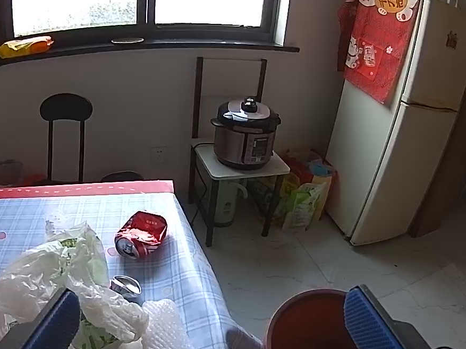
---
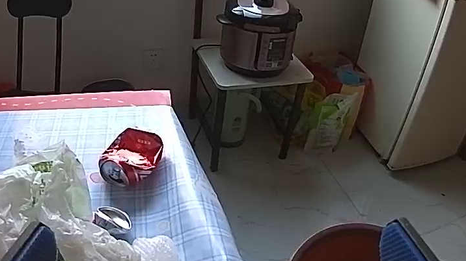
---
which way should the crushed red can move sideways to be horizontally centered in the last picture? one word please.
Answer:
Right.
